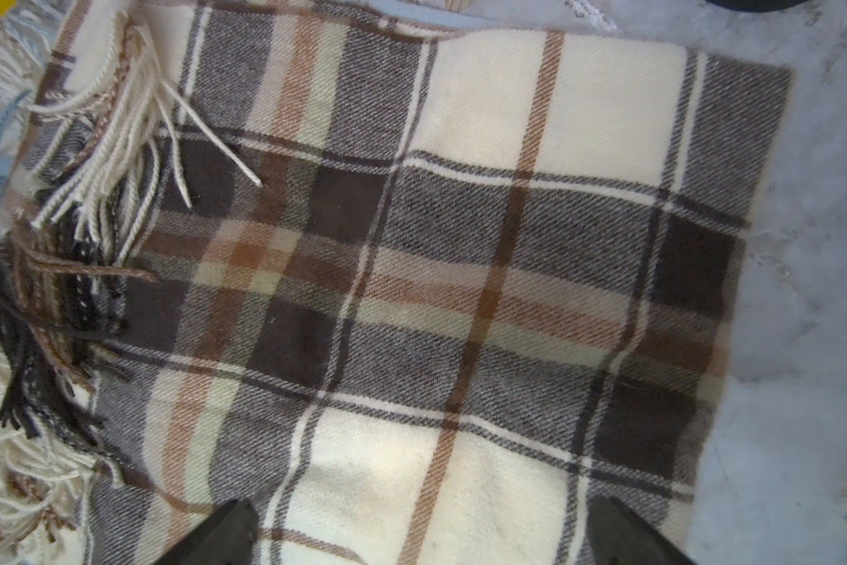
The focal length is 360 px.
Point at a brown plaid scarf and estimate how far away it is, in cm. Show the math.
Location: (419, 345)
Edge pixels: (56, 288), (724, 371)
Apparent size = √((724 - 56)² + (371 - 288)²) = 673 px
Physical size ≈ 37.5 cm
Distance = focal length × physical size / apparent size = 360 × 37.5 / 673 = 20.1 cm
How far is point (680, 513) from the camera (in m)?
0.18
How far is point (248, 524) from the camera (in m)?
0.10
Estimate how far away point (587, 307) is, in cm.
17.9
